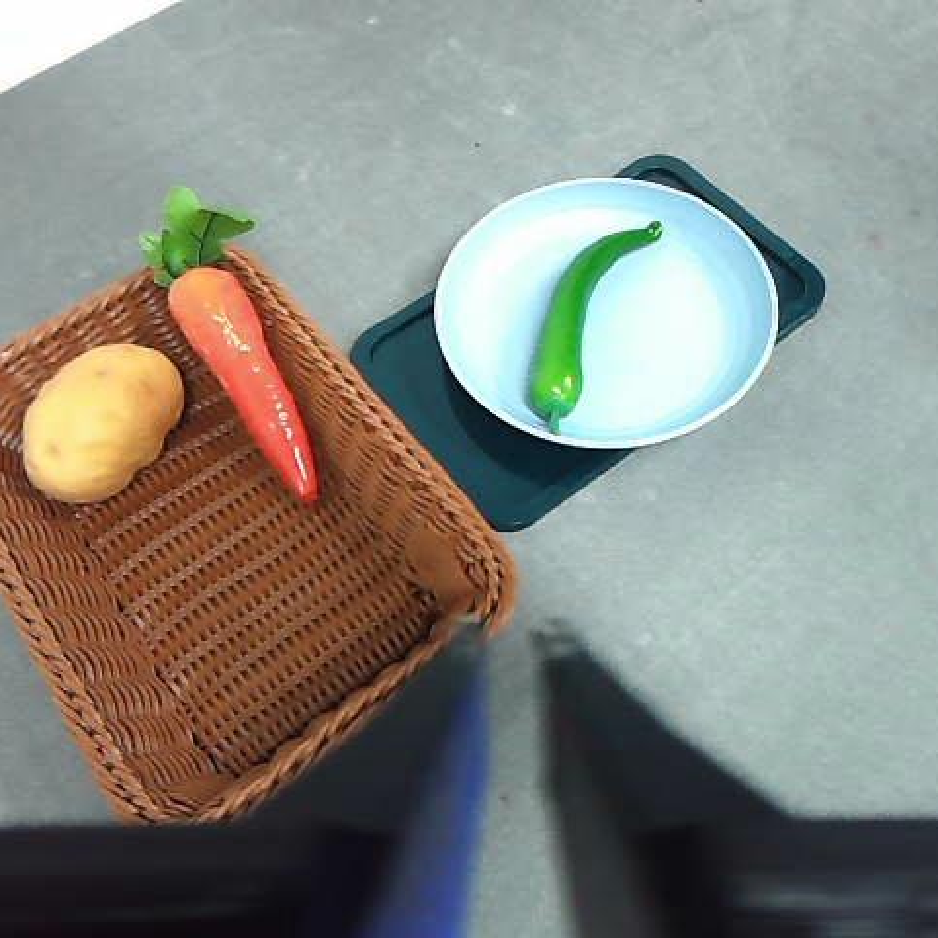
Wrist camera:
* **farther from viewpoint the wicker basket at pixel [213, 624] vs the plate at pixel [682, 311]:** the plate
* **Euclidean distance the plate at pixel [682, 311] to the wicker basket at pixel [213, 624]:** 326 millimetres
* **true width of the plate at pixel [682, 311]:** 202 millimetres
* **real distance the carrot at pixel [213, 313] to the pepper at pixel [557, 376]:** 187 millimetres
